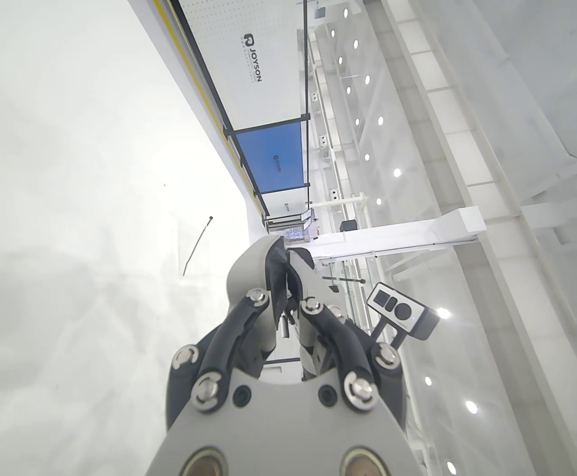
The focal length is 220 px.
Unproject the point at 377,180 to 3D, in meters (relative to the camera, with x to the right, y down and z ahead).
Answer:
(2.129, -1.633, 4.646)

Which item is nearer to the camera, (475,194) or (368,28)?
(475,194)

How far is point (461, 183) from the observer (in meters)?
2.655

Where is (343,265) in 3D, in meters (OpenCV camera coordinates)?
(1.505, 0.357, 5.208)

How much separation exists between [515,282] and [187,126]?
3.324 metres

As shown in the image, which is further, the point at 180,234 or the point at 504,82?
the point at 504,82

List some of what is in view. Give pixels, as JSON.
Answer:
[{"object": "spare zip tie", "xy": [210, 218]}]

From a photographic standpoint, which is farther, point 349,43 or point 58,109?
point 349,43

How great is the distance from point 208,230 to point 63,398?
31.1 cm

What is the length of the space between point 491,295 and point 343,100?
17.384 feet

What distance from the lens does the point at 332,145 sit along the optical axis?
528.8 cm

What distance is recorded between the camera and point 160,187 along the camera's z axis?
281 mm

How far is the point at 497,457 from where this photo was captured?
2444 mm

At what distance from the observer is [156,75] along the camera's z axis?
0.984ft

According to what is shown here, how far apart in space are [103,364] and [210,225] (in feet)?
0.948

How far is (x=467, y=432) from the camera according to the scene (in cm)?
295.3

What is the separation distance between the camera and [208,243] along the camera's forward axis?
0.399 m

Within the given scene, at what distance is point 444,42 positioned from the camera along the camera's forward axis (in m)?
2.859
